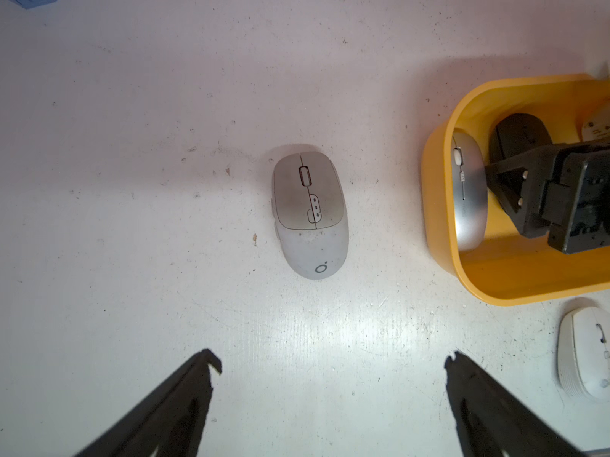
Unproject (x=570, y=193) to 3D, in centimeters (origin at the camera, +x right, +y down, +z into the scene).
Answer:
(17.6, -2.2, 15.2)

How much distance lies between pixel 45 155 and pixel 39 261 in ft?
0.280

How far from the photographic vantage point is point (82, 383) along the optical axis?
0.821ft

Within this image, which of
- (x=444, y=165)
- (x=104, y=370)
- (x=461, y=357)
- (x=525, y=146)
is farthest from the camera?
(x=104, y=370)

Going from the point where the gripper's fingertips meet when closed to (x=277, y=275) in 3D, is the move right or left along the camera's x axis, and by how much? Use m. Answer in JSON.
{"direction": "left", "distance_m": 0.034}

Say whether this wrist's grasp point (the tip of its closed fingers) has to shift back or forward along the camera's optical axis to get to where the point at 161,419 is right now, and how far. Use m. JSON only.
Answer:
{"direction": "back", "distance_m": 0.022}

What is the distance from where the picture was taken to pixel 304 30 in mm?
234

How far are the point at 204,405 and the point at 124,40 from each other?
0.908ft

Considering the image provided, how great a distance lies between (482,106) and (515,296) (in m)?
0.153

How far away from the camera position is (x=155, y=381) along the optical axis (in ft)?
0.825

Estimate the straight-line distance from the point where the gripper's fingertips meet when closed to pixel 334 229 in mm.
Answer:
129

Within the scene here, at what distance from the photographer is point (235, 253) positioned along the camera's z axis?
9.68 inches

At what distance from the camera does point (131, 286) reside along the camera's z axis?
24.6 centimetres

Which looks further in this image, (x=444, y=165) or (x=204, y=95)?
(x=204, y=95)

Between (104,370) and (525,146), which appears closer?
(525,146)

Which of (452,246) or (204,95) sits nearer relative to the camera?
(452,246)

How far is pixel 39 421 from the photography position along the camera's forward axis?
9.91 inches

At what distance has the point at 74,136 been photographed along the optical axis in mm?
237

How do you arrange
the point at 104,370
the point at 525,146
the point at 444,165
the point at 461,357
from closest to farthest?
the point at 461,357
the point at 444,165
the point at 525,146
the point at 104,370

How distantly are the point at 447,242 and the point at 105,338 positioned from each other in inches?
12.15

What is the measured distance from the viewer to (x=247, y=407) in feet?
0.839

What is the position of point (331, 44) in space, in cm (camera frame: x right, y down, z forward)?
(2.6, -16.1, 23.6)

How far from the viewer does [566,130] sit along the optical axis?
0.796ft

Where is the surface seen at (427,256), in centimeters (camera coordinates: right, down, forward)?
(12.6, 2.7, 25.2)

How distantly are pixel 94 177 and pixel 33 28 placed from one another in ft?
0.396

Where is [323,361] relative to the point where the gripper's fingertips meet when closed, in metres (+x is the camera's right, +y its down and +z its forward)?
(0.010, 0.074, 0.159)

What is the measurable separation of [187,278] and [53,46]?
0.213 metres
